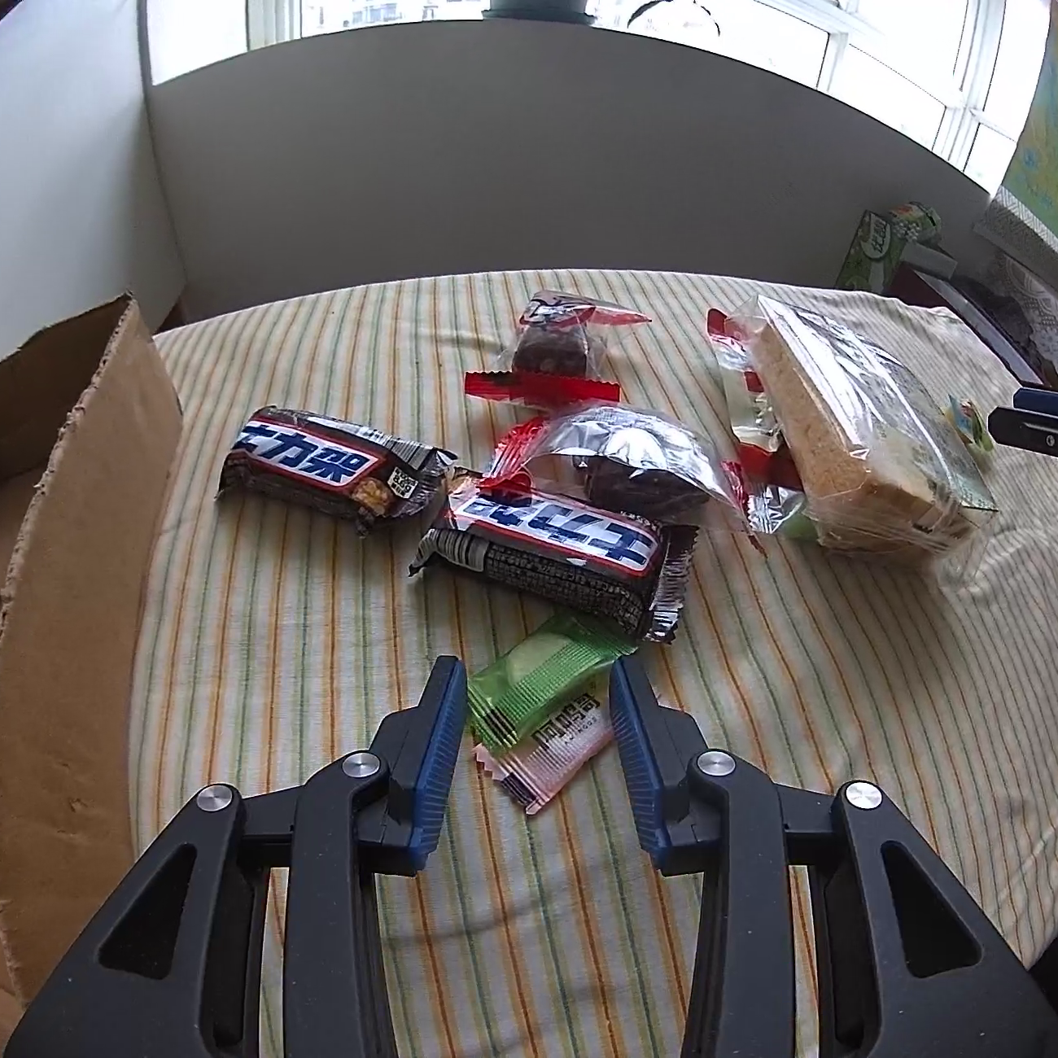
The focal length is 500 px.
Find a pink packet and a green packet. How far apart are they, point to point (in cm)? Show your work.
Pink packet: at (536, 769), depth ≈ 11.4 cm
Green packet: at (554, 662), depth ≈ 12.7 cm
Offset across the image ≈ 2.5 cm
Depth offset = 12.7 - 11.4 = 1.3 cm
Total distance = sqrt(offset across the image^2 + depth offset^2) = sqrt(2.5^2 + 1.3^2) = 2.8 cm
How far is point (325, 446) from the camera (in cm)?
14.8
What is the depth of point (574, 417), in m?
0.15
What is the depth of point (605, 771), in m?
0.12
